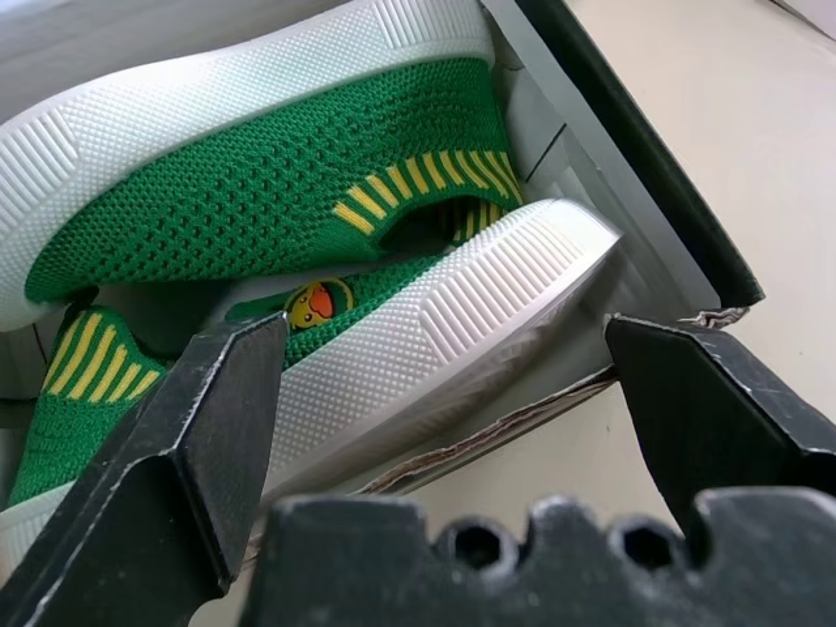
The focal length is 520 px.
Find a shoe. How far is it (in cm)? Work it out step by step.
Position in the image: (277, 153)
Edge pixels: (219, 50), (262, 273)
Size in the image = sqrt((262 - 219)^2 + (273 - 50)^2) = 227 px
Real size ≈ 5.0 cm
Distance from the camera = focal length * real size / size in the image = 520 * 5.0 / 227 = 11.5 cm
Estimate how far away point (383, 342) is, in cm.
10.2
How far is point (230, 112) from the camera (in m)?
0.113
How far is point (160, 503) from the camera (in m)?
0.057
